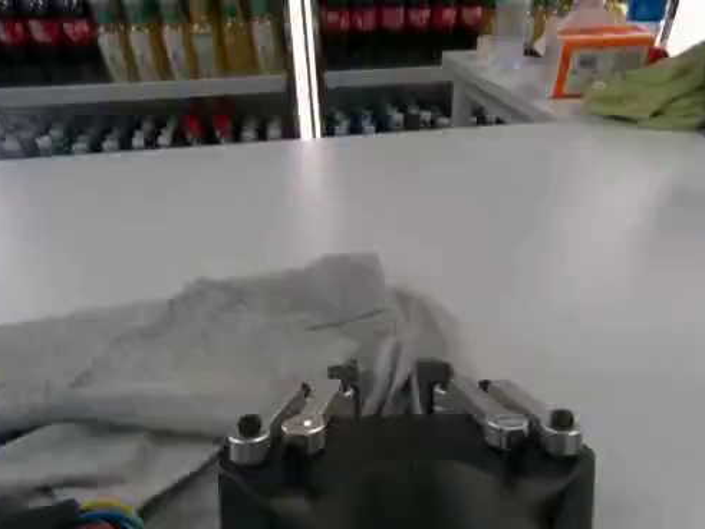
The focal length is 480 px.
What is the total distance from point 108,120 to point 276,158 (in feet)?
3.745

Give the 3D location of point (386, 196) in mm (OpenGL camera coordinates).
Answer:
(32, 63, -443)

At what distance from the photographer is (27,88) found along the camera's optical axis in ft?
3.819

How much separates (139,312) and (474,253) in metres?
0.232

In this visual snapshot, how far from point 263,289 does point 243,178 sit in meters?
0.216

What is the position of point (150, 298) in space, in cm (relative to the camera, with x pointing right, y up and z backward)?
(-13.2, -2.2, -31.6)

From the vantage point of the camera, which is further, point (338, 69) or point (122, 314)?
point (338, 69)

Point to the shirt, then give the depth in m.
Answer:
(171,360), 0.259 m

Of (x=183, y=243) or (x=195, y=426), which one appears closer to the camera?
(x=195, y=426)

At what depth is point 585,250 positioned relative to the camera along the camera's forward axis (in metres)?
0.353

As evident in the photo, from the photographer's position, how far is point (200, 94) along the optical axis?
1.228 meters

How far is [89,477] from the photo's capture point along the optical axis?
0.199m

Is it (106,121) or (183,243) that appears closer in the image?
(183,243)

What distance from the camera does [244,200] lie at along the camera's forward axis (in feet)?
1.453

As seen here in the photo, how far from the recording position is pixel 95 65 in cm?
120.1

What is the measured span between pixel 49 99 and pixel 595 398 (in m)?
1.366

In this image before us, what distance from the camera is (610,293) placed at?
306mm

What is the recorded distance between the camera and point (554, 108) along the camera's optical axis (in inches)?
27.17
